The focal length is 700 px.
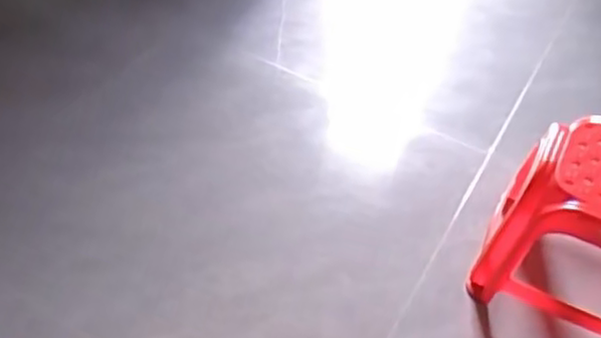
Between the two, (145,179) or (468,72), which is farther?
(468,72)

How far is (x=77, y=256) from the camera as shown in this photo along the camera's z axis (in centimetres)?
125.7

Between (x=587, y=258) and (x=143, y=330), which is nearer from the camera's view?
(x=143, y=330)

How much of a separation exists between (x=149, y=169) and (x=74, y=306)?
14.78 inches

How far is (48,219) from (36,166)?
0.180 m

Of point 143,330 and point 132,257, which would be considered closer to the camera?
point 143,330

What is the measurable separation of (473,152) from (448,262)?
30.7 cm

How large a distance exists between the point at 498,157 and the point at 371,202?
33.7cm

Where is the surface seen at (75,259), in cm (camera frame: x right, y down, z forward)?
(-41.2, 16.7, 124.9)

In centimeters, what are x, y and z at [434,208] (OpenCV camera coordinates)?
(25.8, 7.7, 138.4)

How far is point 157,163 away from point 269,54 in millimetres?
443

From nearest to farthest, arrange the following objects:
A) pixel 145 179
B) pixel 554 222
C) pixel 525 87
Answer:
pixel 554 222 < pixel 145 179 < pixel 525 87

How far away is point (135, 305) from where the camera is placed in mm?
1190

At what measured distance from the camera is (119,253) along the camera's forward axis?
1271mm

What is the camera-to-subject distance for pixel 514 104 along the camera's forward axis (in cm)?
168.1

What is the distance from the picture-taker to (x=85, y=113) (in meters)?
1.593

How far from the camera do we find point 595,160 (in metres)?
1.162

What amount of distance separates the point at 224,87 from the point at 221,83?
2.2 centimetres

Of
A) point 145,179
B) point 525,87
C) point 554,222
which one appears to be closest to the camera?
point 554,222

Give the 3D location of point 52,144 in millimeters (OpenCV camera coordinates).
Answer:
(-552, -55, 1516)

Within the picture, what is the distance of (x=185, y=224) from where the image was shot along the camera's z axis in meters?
1.342

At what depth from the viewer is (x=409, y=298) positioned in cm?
122.1

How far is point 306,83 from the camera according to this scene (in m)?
1.653
